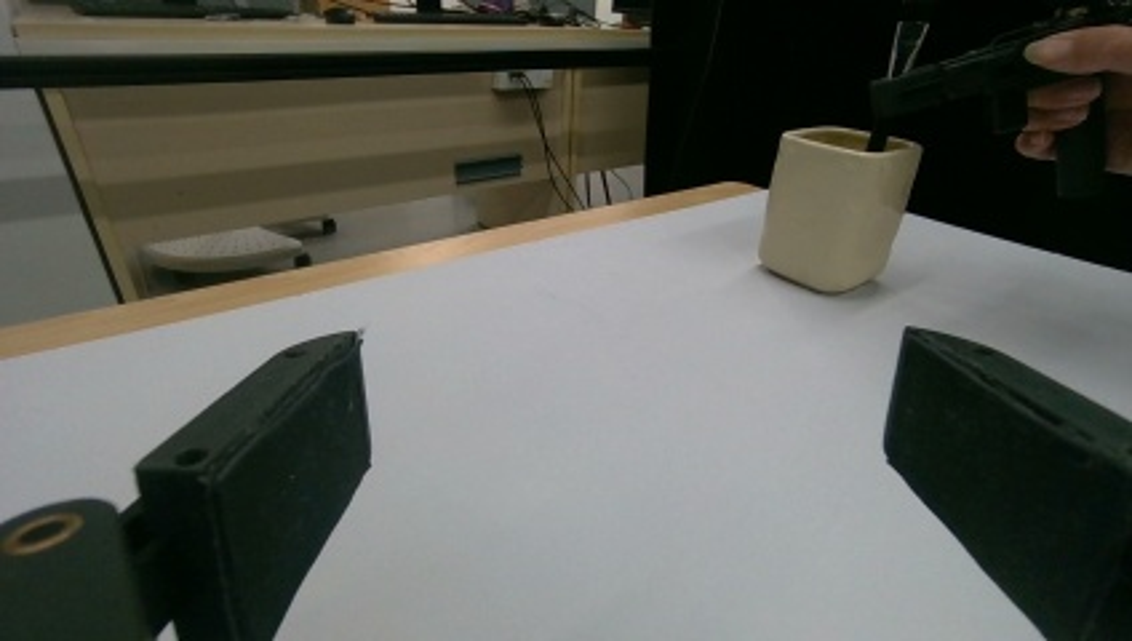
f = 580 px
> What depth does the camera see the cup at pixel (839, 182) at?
Approx. 39.9 cm
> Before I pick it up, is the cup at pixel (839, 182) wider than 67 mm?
Yes
